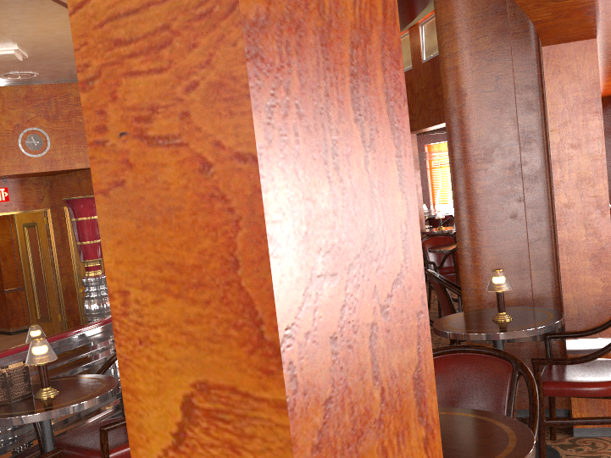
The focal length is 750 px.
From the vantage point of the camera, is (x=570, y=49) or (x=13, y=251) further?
(x=13, y=251)

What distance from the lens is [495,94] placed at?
13.8ft

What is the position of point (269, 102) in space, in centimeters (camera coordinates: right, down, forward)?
(-4, -13, 79)

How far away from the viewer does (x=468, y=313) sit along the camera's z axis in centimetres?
393

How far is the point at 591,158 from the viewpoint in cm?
378

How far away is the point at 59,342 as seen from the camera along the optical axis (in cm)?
382

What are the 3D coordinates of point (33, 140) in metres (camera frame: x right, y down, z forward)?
(-3.46, -1.13, 9.77)

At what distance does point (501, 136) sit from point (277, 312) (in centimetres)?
368

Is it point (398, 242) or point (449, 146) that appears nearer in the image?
point (398, 242)

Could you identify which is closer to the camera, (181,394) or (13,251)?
(181,394)

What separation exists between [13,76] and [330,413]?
30.8ft

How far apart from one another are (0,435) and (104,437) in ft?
2.15

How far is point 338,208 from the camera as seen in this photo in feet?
2.91

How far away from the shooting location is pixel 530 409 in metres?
2.51

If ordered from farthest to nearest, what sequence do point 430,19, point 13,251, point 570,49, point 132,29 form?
point 13,251
point 430,19
point 570,49
point 132,29

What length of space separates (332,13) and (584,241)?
3254mm

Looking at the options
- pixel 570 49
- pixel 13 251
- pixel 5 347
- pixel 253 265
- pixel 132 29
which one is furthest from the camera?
pixel 13 251

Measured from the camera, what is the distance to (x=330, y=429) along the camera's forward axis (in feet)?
2.78

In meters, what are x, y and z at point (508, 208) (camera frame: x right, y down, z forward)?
(1.16, -0.12, 4.25)

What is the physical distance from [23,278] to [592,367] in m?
9.77

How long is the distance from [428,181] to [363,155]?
984 centimetres

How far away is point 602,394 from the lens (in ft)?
10.9

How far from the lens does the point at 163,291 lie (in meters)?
0.88
